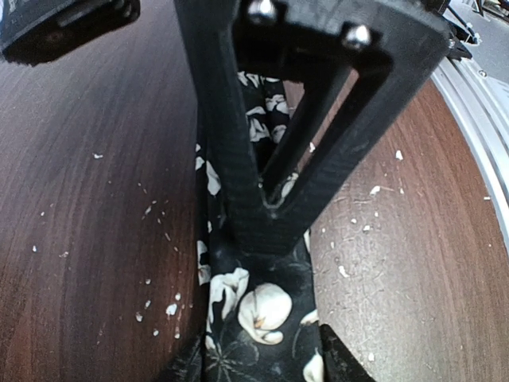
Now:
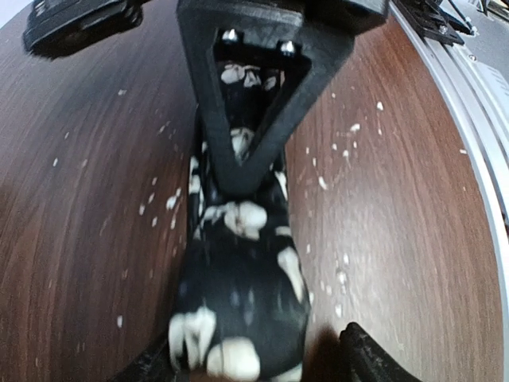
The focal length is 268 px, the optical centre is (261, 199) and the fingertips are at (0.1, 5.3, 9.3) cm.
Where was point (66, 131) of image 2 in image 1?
[42, 208]
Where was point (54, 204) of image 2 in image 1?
[41, 302]
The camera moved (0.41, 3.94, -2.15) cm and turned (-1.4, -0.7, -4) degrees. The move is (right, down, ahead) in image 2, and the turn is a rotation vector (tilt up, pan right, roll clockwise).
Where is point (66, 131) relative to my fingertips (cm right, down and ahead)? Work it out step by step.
In image 1: (42, 208)
Lens distortion: too large to triangulate
Estimated depth ≈ 14.6 cm
Right of the camera ≈ -13.3 cm
Down from the camera ≈ -4.6 cm
From the fingertips = (right, down, depth) - fingertips = (-13.3, -4.6, 14.6) - (0.1, 5.3, 9.3) = (-13.4, -9.9, 5.3) cm
Would closing now pinch that exact spot? no
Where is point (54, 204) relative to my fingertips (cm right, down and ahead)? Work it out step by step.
In image 1: (41, 302)
Lens distortion: too large to triangulate
Estimated depth ≈ 12.2 cm
Right of the camera ≈ -11.8 cm
Down from the camera ≈ 0.3 cm
From the fingertips = (right, down, depth) - fingertips = (-11.8, 0.3, 12.2) - (0.1, 5.3, 9.3) = (-11.9, -5.0, 2.9) cm
Would closing now pinch that exact spot? no
